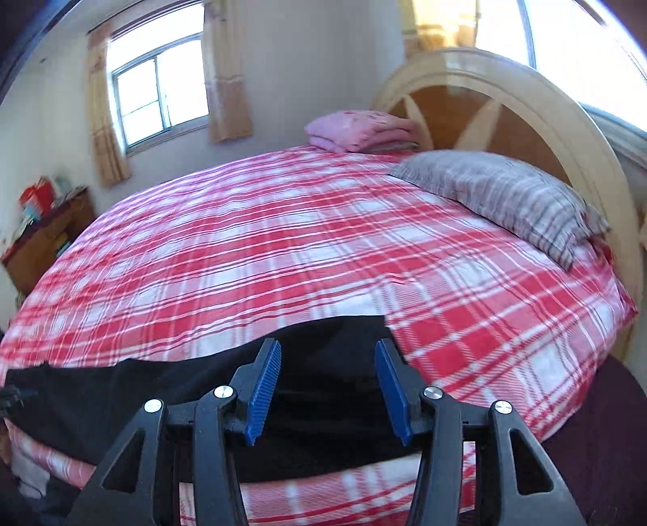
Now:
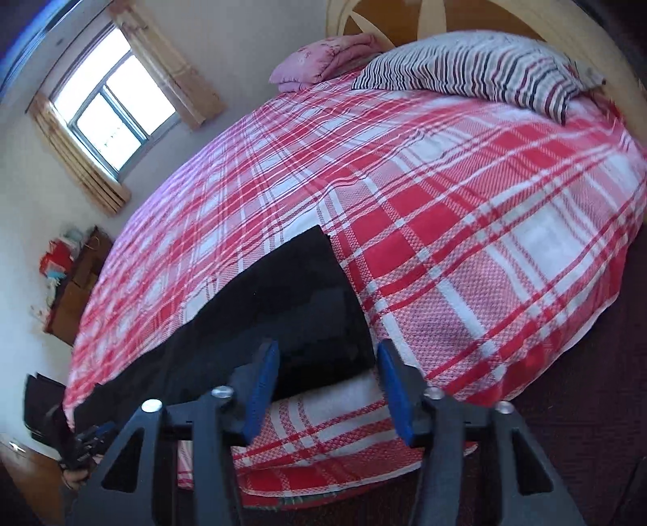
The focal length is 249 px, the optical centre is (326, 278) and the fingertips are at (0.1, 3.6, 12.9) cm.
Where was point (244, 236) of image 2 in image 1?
[280, 291]
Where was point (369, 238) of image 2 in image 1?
[429, 342]
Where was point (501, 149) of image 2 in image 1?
[526, 292]
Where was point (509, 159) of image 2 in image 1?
[532, 303]
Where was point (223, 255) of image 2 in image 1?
[253, 301]
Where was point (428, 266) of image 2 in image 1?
[477, 376]
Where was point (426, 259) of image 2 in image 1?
[476, 370]
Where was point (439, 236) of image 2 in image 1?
[486, 355]
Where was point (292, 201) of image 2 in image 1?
[338, 276]
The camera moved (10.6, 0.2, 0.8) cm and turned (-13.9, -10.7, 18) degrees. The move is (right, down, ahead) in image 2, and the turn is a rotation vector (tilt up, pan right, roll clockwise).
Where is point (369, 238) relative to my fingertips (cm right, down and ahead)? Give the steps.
In image 1: (429, 342)
Lens distortion: too large to triangulate
Depth by eye ≈ 18.5 cm
Right of the camera = (x - centre x) * depth / focal length = (369 - 326) * 18.5 / 249 = 3.2 cm
Down from the camera = (y - centre y) * depth / focal length = (238 - 278) * 18.5 / 249 = -3.0 cm
Offset = (right, down, depth) - fingertips = (3.2, -3.0, 18.5) - (0.1, 3.6, 12.9) = (3.1, -6.6, 5.6) cm
Between the fingers? no
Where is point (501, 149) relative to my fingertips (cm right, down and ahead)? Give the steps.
In image 1: (526, 292)
Lens distortion: too large to triangulate
Depth by eye ≈ 16.1 cm
Right of the camera ≈ 15.9 cm
Down from the camera ≈ -11.7 cm
Offset = (right, down, depth) - fingertips = (15.9, -11.7, 16.1) - (0.1, 3.6, 12.9) = (15.8, -15.3, 3.2) cm
Between the fingers? no
